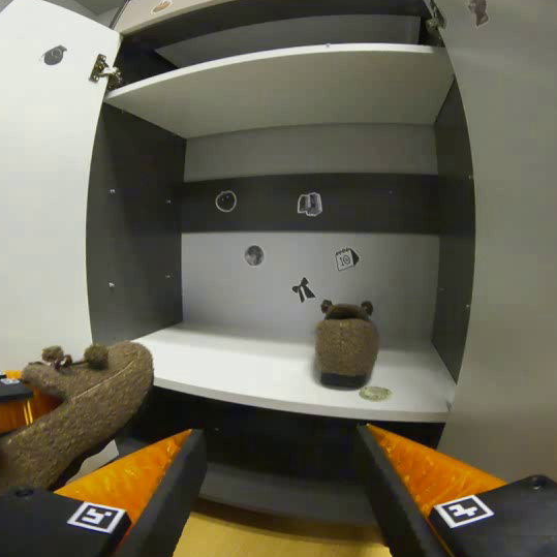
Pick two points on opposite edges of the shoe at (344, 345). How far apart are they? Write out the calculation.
Physical size ≈ 7.5 cm
Opposite edges: (314, 345), (378, 345)
Apparent size = 378 − 314 = 64 px
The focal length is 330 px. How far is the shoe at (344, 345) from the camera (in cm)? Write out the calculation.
Distance from the camera = focal length × physical size / apparent size = 330 × 7.5 / 64 = 38.7 cm
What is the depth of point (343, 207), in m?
0.563
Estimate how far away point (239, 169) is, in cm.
60.5
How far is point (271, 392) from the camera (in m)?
0.365
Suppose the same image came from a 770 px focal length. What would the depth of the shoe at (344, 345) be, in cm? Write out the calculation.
Distance from the camera = focal length × physical size / apparent size = 770 × 7.5 / 64 = 90.2 cm
